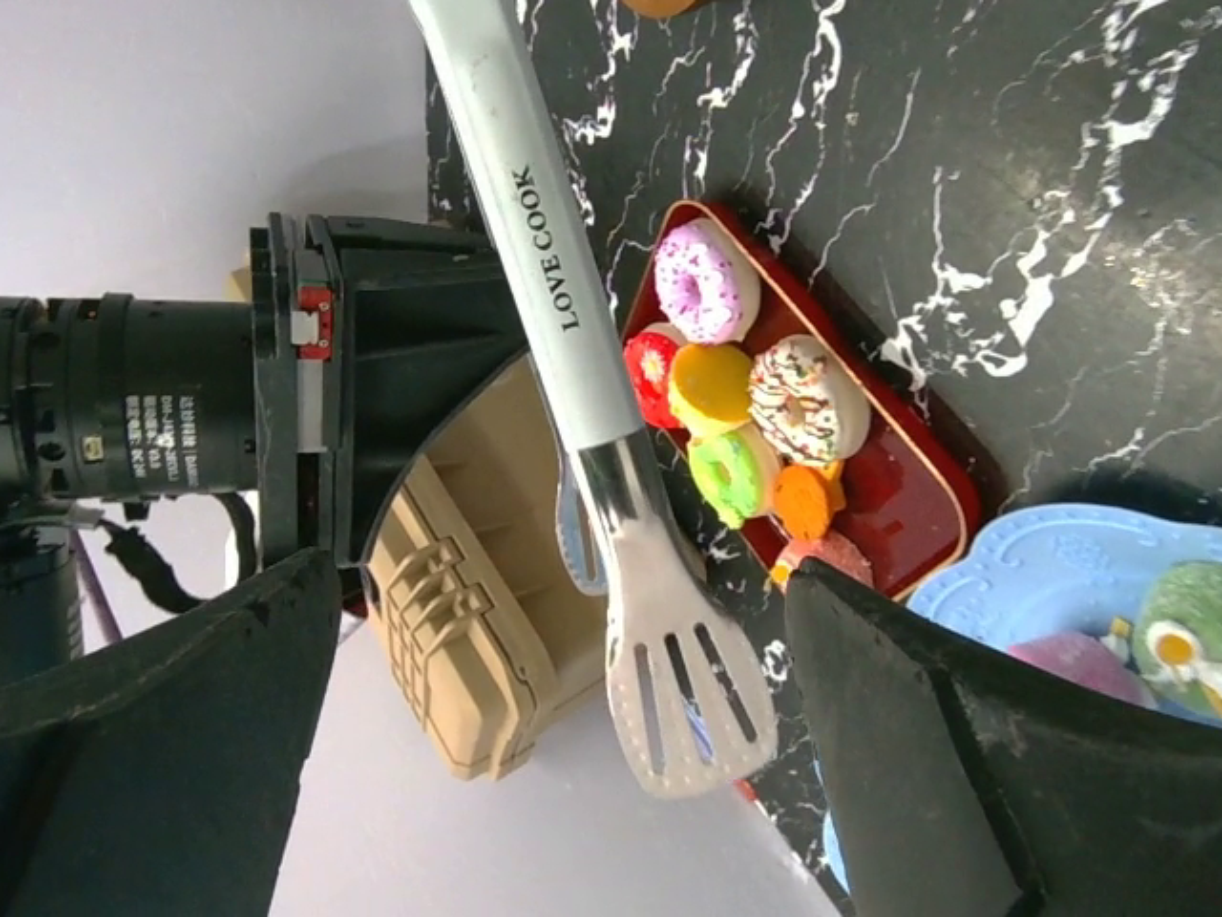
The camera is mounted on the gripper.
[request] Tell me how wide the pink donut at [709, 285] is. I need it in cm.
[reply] 7.0
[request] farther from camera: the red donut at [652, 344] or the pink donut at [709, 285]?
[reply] red donut
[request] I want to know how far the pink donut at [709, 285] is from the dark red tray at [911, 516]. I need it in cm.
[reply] 16.0
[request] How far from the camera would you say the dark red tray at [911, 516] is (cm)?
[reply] 42.4
